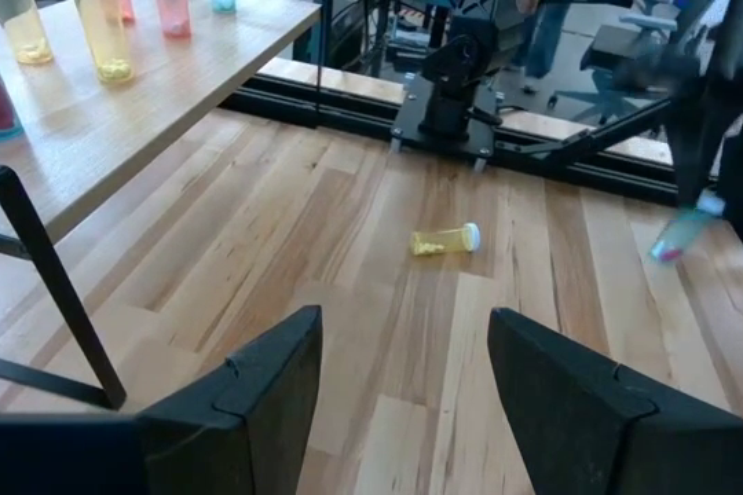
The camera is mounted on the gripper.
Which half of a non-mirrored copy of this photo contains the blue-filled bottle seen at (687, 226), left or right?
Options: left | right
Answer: right
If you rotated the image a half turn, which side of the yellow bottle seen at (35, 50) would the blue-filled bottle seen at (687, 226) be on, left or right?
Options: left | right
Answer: left
